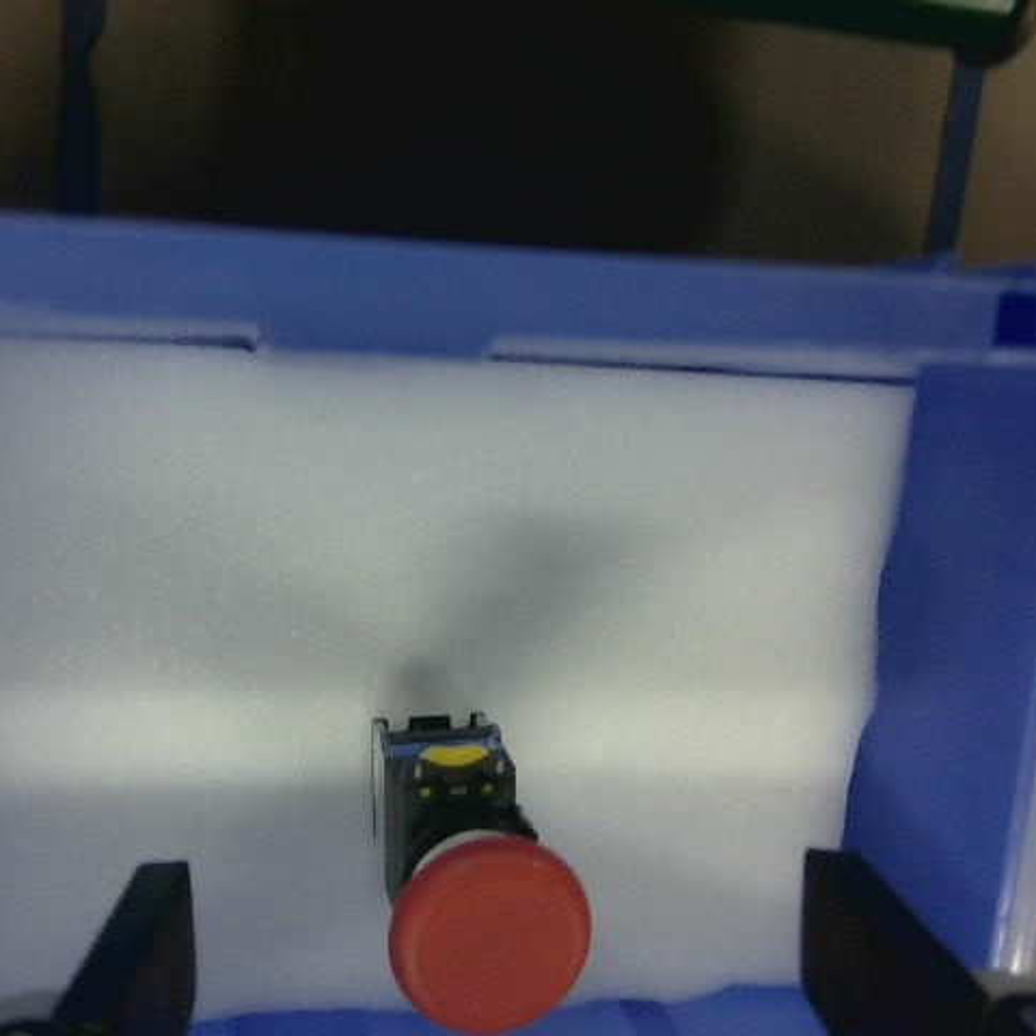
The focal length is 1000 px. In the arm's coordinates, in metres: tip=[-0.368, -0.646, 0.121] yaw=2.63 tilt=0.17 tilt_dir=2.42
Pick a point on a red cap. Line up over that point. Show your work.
Red cap: at (491, 918)
Where the gripper would land: (428, 753)
Error right in the picture ≈ 0.004 m
Error up in the picture ≈ -0.017 m
Picture right, in the arm's axes = (cos(yaw), sin(yaw)) = (cos(2.63), sin(2.63)) = (-0.872, 0.490)
Picture up, in the arm's axes = (-sin(yaw), cos(yaw)) = (-0.490, -0.872)
Move = error right * picture right + error up * picture up = 0.004 * (-0.872, 0.490) + (-0.017) * (-0.490, -0.872) = (0.005, 0.017) m
Target = tip + move = (-0.368, -0.646) + (0.005, 0.017) = (-0.363, -0.629) m
Length of the move = sqrt(0.005^2 + 0.017^2) = 0.018 m
Lined up to begin with (within 0.02 m)? 0.018 < 0.02, so yes
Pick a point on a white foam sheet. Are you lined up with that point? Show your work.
White foam sheet: at (156, 570)
Where the gripper would land: (428, 753)
Error right in the picture ≈ -0.060 m
Error up in the picture ≈ 0.036 m
Picture right, in the arm's axes = (cos(yaw), sin(yaw)) = (cos(2.63), sin(2.63)) = (-0.872, 0.490)
Picture up, in the arm's axes = (-sin(yaw), cos(yaw)) = (-0.490, -0.872)
Move = error right * picture right + error up * picture up = -0.060 * (-0.872, 0.490) + 0.036 * (-0.490, -0.872) = (0.035, -0.061) m
Target = tip + move = (-0.368, -0.646) + (0.035, -0.061) = (-0.333, -0.707) m
Length of the move = sqrt(0.035^2 + (-0.061)^2) = 0.070 m
Lined up (within 0.02 m)? 0.070 >= 0.02, so no
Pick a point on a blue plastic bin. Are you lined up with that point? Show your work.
Blue plastic bin: at (957, 786)
Where the gripper would land: (428, 753)
Error right in the picture ≈ 0.132 m
Error up in the picture ≈ -0.020 m
Picture right, in the arm's axes = (cos(yaw), sin(yaw)) = (cos(2.63), sin(2.63)) = (-0.872, 0.490)
Picture up, in the arm's axes = (-sin(yaw), cos(yaw)) = (-0.490, -0.872)
Move = error right * picture right + error up * picture up = 0.132 * (-0.872, 0.490) + (-0.020) * (-0.490, -0.872) = (-0.105, 0.082) m
Target = tip + move = (-0.368, -0.646) + (-0.105, 0.082) = (-0.473, -0.564) m
Length of the move = sqrt((-0.105)^2 + 0.082^2) = 0.133 m
Lined up (within 0.02 m)? 0.133 >= 0.02, so no
